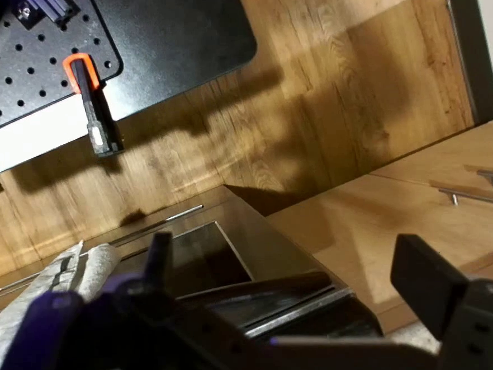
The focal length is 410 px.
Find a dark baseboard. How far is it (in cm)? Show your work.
Location: (473, 62)
Edges: (461, 63), (489, 57)
Apparent size = √((489 - 461)² + (63 - 57)²) = 29 px
Real size ≈ 10.3 cm
Distance = focal length · real size / apparent size = 410 · 10.3 / 29 = 145.6 cm
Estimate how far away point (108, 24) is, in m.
0.46
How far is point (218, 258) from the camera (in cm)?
69.2
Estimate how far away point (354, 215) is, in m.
1.02
